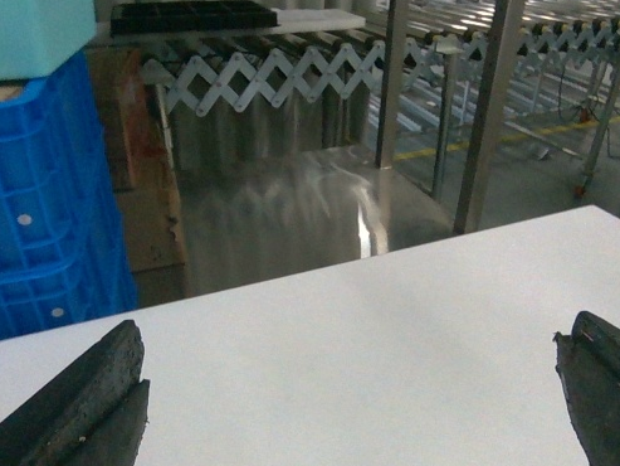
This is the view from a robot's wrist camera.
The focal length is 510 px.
(1) How far into the scene is the point at (562,338), counting from the camera?
Solution: 10.3 centimetres
(2) Compute the depth of the point at (240,310) in camera coordinates.
Solution: 51.2 centimetres
(3) How far does the point at (508,17) lie from the point of view of this shot?
Solution: 88.0 centimetres
(4) Which is the more faraway one, the point at (54,122) or the point at (125,120)?
Solution: The point at (125,120)
(5) Checking: how far is the point at (35,277) from my camera right now?
Solution: 47.1 centimetres
(6) Let me know the depth of the point at (453,69).
Solution: 155.0 centimetres
